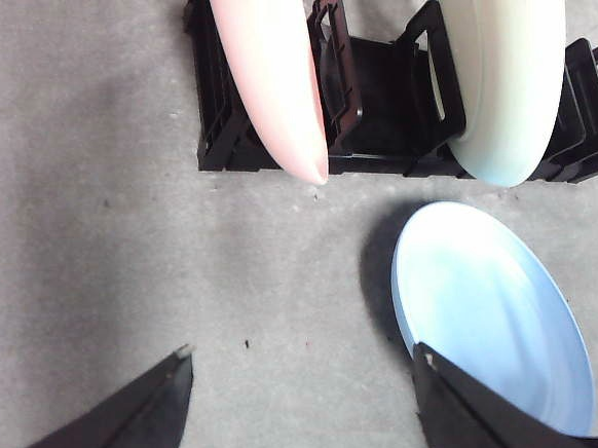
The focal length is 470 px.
(1) How far must I translate sideways so my jaws align with the black plastic dish rack near 378,104?
a) left 6.1 cm
b) right 6.1 cm
Solution: b)
(2) Measure how far the pale green-white plate near 501,87 is from the gripper's fingertips.
a) 51.7 cm
b) 33.2 cm
c) 13.7 cm
d) 21.3 cm
Solution: d)
(3) How much reach is still needed along the approach axis to get level with the black plastic dish rack near 378,104?
a) 30.0 cm
b) 43.4 cm
Solution: a)
